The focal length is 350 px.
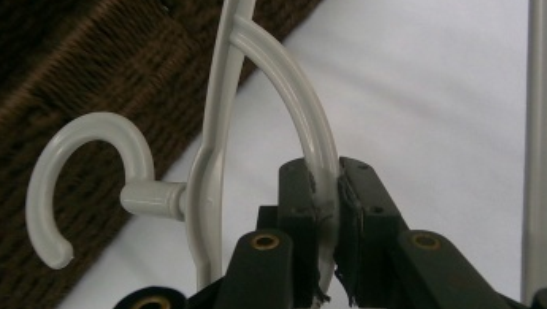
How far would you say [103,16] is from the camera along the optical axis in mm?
180

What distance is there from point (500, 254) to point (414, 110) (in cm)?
10.2

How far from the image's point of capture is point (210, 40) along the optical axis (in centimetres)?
23.2

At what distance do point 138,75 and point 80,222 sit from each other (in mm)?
108

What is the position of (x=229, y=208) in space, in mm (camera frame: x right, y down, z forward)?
(-31, 39, 247)

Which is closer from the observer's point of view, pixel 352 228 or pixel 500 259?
pixel 352 228

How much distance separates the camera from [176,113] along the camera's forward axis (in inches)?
9.66

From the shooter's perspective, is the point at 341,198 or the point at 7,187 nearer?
the point at 341,198

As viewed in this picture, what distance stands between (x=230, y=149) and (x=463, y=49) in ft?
0.591

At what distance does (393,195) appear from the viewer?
211 mm

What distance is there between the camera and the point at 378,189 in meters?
0.086

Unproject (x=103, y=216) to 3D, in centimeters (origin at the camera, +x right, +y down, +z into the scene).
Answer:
(-11.9, 4.4, 24.7)

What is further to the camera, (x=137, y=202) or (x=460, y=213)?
(x=460, y=213)

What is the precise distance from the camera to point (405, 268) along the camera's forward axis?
0.064 metres

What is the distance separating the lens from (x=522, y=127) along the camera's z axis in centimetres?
19.9

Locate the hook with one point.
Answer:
[42,197]

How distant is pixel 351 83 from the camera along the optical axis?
25.2cm

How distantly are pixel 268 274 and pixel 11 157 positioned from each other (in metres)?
0.182
